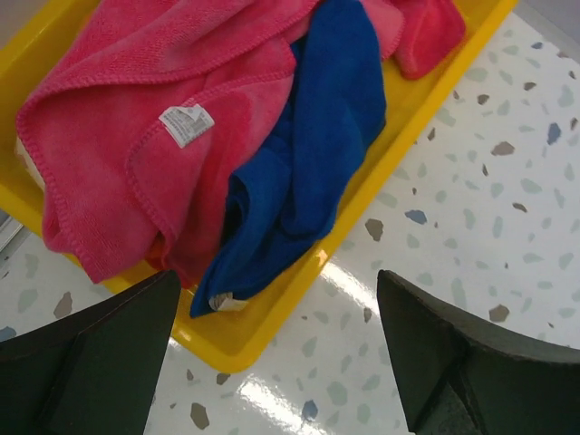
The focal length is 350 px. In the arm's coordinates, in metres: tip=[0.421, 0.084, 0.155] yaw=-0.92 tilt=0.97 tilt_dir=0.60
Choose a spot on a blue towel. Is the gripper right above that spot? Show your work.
Blue towel: at (285, 194)
Where the gripper would land: (271, 273)
Gap right in the image ≈ 0.008 m
Gap up in the image ≈ 0.052 m
Image right, in the arm's axes = (cos(yaw), sin(yaw)) = (cos(-0.92), sin(-0.92)) = (0.606, -0.796)
Image up, in the arm's axes = (-sin(yaw), cos(yaw)) = (0.796, 0.606)
Move = gap right * image right + gap up * image up = 0.008 * (0.606, -0.796) + 0.052 * (0.796, 0.606) = (0.046, 0.025) m
Target = tip + move = (0.421, 0.084) + (0.046, 0.025) = (0.467, 0.109) m
Distance to move = sqrt(0.046^2 + 0.025^2) = 0.052 m
Lined up (within 0.02 m)? 0.052 >= 0.02, so no
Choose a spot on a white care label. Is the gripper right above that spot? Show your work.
White care label: at (186, 124)
Where the gripper would land: (271, 273)
Gap right in the image ≈ -0.048 m
Gap up in the image ≈ 0.081 m
Image right, in the arm's axes = (cos(yaw), sin(yaw)) = (cos(-0.92), sin(-0.92)) = (0.606, -0.796)
Image up, in the arm's axes = (-sin(yaw), cos(yaw)) = (0.796, 0.606)
Move = gap right * image right + gap up * image up = -0.048 * (0.606, -0.796) + 0.081 * (0.796, 0.606) = (0.035, 0.087) m
Target = tip + move = (0.421, 0.084) + (0.035, 0.087) = (0.456, 0.171) m
Distance to move = sqrt(0.035^2 + 0.087^2) = 0.094 m
Lined up (within 0.02 m)? 0.094 >= 0.02, so no
